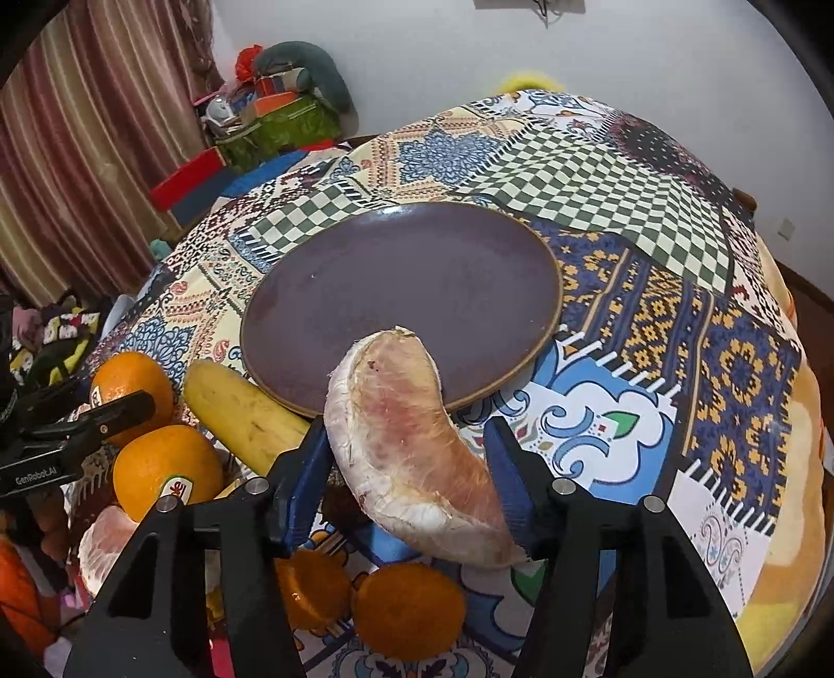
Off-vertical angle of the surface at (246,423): 81°
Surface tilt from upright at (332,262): 78°
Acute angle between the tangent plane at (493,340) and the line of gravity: 67°
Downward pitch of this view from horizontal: 50°
